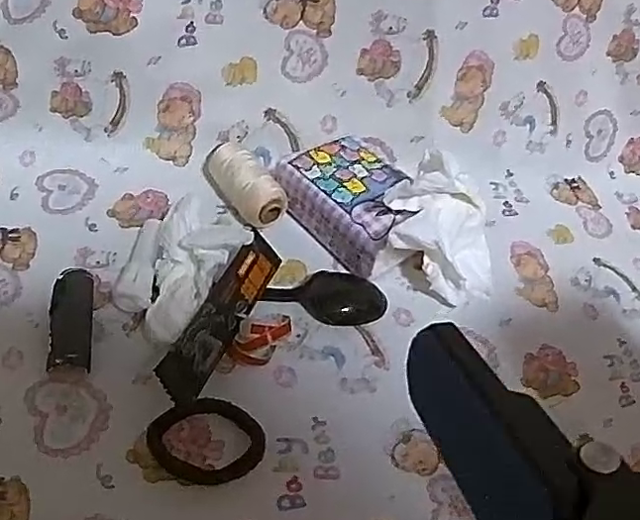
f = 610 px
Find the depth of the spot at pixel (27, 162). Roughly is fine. About 30 cm
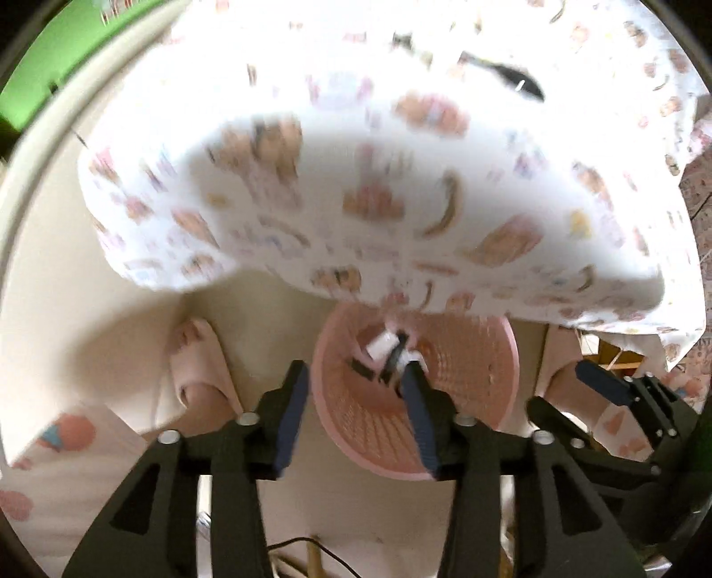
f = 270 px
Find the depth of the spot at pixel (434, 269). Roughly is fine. About 16 cm
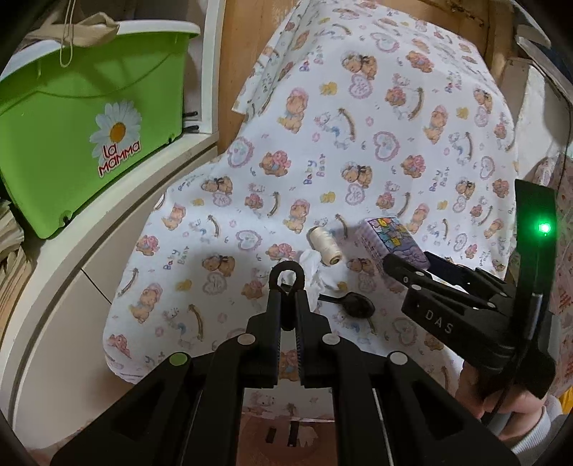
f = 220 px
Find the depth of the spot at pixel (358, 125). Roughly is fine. About 21 cm
